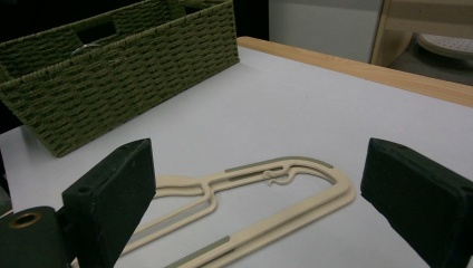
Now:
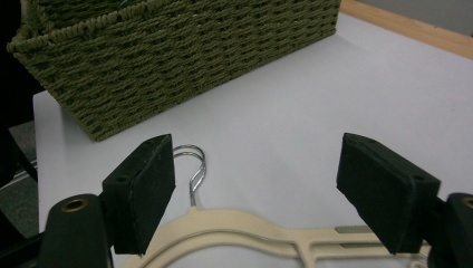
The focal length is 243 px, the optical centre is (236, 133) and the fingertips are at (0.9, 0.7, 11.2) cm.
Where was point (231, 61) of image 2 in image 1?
[161, 88]
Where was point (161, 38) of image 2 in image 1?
[103, 74]
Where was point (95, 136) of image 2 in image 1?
[57, 152]
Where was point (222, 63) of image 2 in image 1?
[154, 89]
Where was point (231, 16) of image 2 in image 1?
[154, 56]
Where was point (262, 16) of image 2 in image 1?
[178, 54]
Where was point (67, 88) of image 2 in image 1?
[34, 115]
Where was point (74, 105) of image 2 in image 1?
[39, 128]
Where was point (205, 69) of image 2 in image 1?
[141, 95]
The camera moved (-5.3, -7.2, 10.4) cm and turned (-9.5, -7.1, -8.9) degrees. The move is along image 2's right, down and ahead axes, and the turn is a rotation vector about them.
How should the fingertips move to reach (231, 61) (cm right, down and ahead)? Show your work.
Same point in image 1: (161, 88)
Lens distortion: small
Without the rotation = (161, 88) rotated by (9.5, 7.1, 8.9) degrees = (201, 37)
Parallax in x = 201 - 231 = -30 px
Pixels from centre = 201 - 236 = -35 px
Depth = (focal length × move right - pixels from centre × move ahead) / parallax = (243 × (-5.3) - (-35) × 10.4) / (-30) = (-1287.9 - (-364)) / (-30) = -923.9 / (-30) = 30.8 cm
Right of the camera = (x - centre x) × depth / focal length = (231 - 236) × 30.8 / 243 = -0.6 cm
Down from the camera = (y - centre y) × depth / focal length = (61 - 133) × 30.8 / 243 = -9.1 cm
Offset = (right, down, depth) - fingertips = (-0.6, -9.1, 30.8) - (0.9, 0.7, 11.2) = (-1.5, -9.8, 19.6) cm
If I closed now, would that point be between the fingertips? no
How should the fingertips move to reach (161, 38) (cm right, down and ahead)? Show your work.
Same point in image 1: (103, 74)
Lens distortion: small
Without the rotation = (103, 74) rotated by (9.5, 7.1, 8.9) degrees = (147, 16)
Parallax in y = 16 - 38 = -22 px
Pixels from centre = 16 - 133 = -117 px
Depth = (focal length × move down - pixels from centre × move ahead) / parallax = (243 × (-7.2) - (-117) × 10.4) / (-22) = (-1749.6 - (-1216.8)) / (-22) = -532.8 / (-22) = 24.2 cm
Right of the camera = (x - centre x) × depth / focal length = (161 - 236) × 24.2 / 243 = -7.5 cm
Down from the camera = (y - centre y) × depth / focal length = (38 - 133) × 24.2 / 243 = -9.5 cm
Offset = (right, down, depth) - fingertips = (-7.5, -9.5, 24.2) - (0.9, 0.7, 11.2) = (-8.4, -10.2, 13.0) cm
If I closed now, would that point be between the fingertips? no
